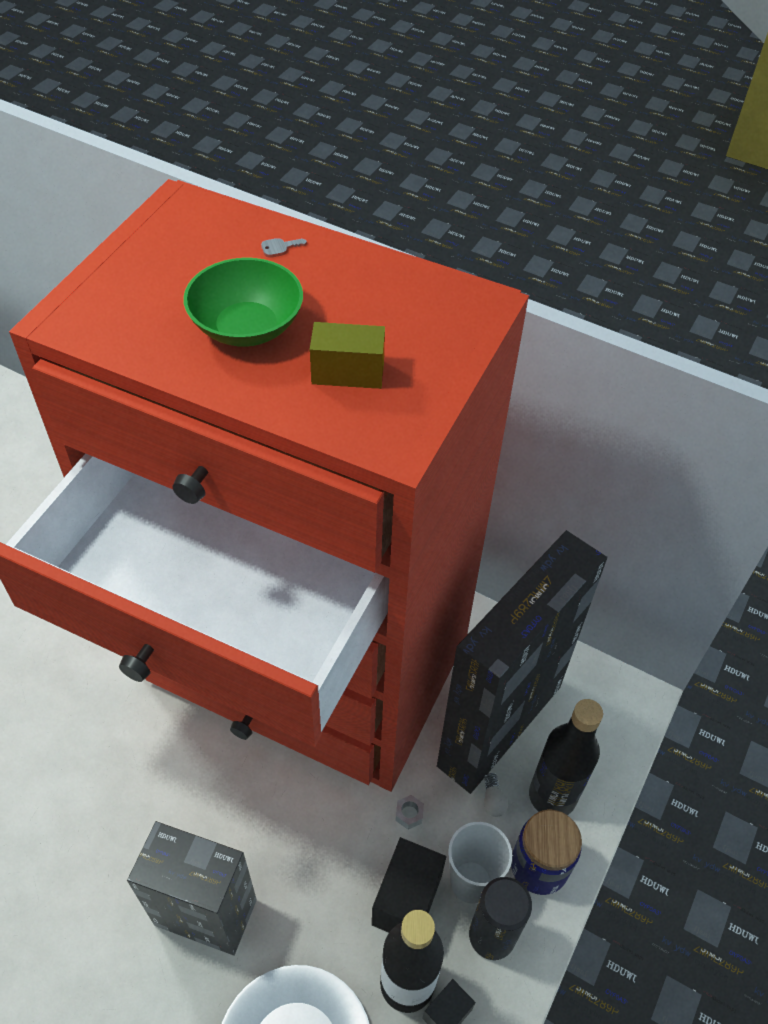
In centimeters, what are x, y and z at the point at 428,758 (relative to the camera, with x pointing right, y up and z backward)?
(5.6, -31.0, -123.5)

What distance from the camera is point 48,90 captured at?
3809 millimetres

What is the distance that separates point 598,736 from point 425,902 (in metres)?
0.333

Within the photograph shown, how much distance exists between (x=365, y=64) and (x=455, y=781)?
3.502 metres

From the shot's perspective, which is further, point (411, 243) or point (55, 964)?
point (411, 243)

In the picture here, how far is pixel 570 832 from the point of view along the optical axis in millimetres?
1082

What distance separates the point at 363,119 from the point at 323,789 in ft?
10.257

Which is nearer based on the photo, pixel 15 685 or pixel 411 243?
pixel 15 685

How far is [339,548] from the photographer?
81.6 cm

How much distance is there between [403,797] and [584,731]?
28.1 centimetres

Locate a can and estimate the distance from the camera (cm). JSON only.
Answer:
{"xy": [500, 918], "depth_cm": 99.3}

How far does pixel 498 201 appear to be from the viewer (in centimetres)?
345.0

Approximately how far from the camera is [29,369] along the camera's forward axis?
0.848 metres

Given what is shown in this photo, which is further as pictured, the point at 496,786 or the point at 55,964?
the point at 496,786

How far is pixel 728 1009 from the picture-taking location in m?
1.909

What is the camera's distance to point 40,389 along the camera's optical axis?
0.841m

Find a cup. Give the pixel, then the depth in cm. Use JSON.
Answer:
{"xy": [477, 859], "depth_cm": 114.6}

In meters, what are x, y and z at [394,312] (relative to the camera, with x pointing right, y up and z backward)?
(0.009, 0.171, -0.844)

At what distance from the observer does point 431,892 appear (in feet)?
3.488
